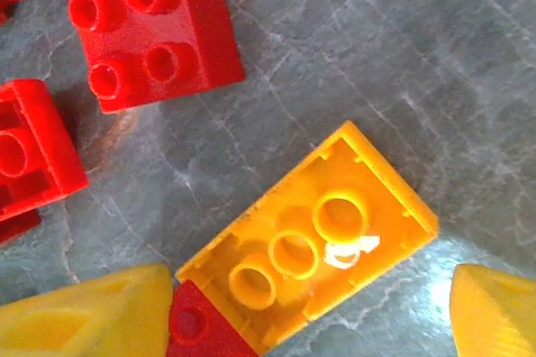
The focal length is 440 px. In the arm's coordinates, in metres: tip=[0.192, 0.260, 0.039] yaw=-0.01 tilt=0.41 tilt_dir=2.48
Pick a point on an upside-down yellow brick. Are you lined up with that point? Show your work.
Upside-down yellow brick: at (311, 238)
Going straight down, the gripper lands at: (330, 254)
Offset right in the image ≈ -0.005 m
Offset up in the image ≈ 0.004 m
Image right, in the arm's axes = (cos(yaw), sin(yaw)) = (cos(-0.01), sin(-0.01)) = (1.000, -0.010)
Image up, in the arm's axes = (-sin(yaw), cos(yaw)) = (0.010, 1.000)
Move = offset right · image right + offset up · image up = -0.005 · (1.000, -0.010) + 0.004 · (0.010, 1.000) = (-0.005, 0.004) m
New position = tip + move = (0.192, 0.260) + (-0.005, 0.004) = (0.187, 0.264) m
Length of the move = √((-0.005)² + 0.004²) = 0.006 m
Lined up (within 0.02 m)? 0.006 < 0.02, so yes
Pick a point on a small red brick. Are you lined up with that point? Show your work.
Small red brick: at (210, 349)
Going straight down, the gripper lands at: (330, 254)
Offset right in the image ≈ -0.026 m
Offset up in the image ≈ -0.021 m
Image right, in the arm's axes = (cos(yaw), sin(yaw)) = (cos(-0.01), sin(-0.01)) = (1.000, -0.010)
Image up, in the arm's axes = (-sin(yaw), cos(yaw)) = (0.010, 1.000)
Move = offset right · image right + offset up · image up = -0.026 · (1.000, -0.010) + (-0.021) · (0.010, 1.000) = (-0.026, -0.021) m
New position = tip + move = (0.192, 0.260) + (-0.026, -0.021) = (0.166, 0.239) m
Length of the move = √((-0.026)² + (-0.021)²) = 0.033 m
Lined up (within 0.02 m)? 0.033 ≥ 0.02, so no
